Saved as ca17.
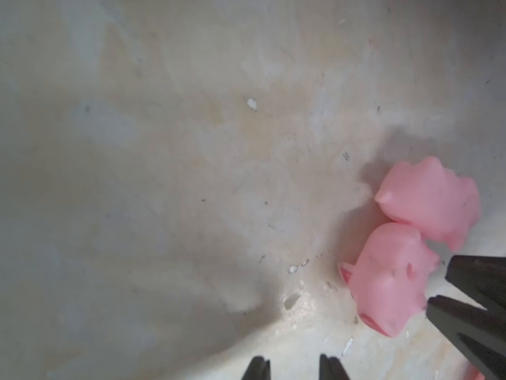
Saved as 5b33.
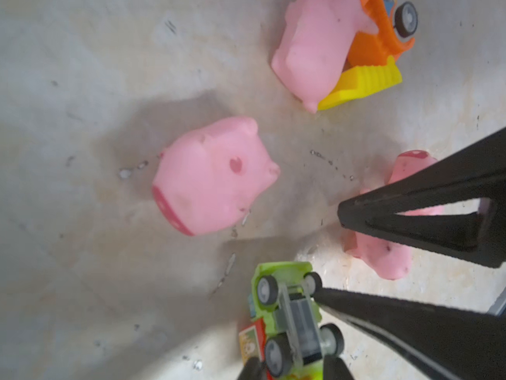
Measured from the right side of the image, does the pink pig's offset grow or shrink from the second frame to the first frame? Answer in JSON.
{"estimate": "shrink"}
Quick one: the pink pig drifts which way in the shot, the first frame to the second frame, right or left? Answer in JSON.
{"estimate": "left"}
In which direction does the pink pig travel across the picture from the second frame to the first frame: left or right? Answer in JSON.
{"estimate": "right"}
